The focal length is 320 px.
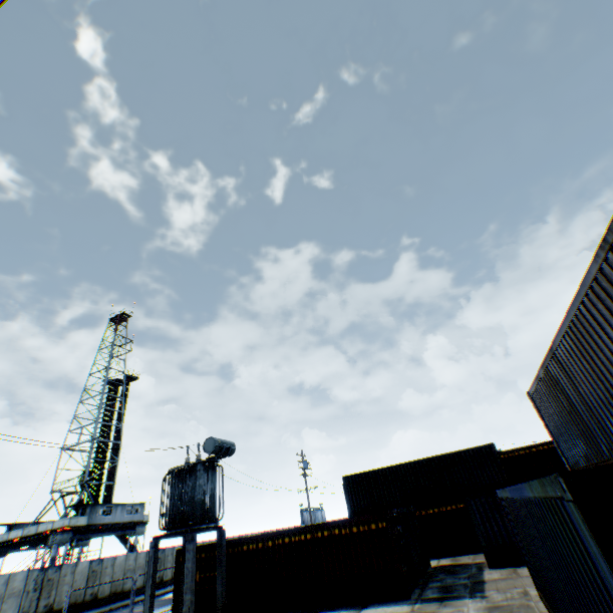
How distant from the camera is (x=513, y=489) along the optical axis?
6.29 m

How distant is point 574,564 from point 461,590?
42.3 feet

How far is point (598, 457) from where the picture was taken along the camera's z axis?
8.65m

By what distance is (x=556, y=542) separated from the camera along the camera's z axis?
4080 millimetres

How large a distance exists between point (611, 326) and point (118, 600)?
1612 inches

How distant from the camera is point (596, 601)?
10.5 ft

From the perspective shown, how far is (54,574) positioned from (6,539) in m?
13.5

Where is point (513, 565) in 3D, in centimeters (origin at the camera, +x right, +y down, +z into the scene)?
(977, 1229, 1540)

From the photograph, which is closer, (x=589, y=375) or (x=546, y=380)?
(x=589, y=375)

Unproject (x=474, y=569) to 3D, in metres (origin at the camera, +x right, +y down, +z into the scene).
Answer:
(8.27, 13.03, 16.07)

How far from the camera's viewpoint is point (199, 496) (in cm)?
1557

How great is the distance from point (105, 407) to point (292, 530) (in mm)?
36924

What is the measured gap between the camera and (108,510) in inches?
1342

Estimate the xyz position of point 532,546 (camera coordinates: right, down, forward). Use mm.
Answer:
(4890, 5215, 7062)

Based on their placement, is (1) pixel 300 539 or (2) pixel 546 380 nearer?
(2) pixel 546 380

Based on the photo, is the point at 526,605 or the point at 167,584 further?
the point at 167,584

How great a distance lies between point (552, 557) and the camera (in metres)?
4.88

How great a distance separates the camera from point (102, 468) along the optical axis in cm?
4245

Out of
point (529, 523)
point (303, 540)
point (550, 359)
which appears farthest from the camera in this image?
point (303, 540)

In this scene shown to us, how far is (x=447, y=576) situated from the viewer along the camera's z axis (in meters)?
15.6

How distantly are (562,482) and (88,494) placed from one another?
156 feet

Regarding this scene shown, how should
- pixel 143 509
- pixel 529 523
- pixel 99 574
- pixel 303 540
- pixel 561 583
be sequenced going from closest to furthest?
pixel 561 583, pixel 529 523, pixel 303 540, pixel 99 574, pixel 143 509

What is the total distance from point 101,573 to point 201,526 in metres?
23.2
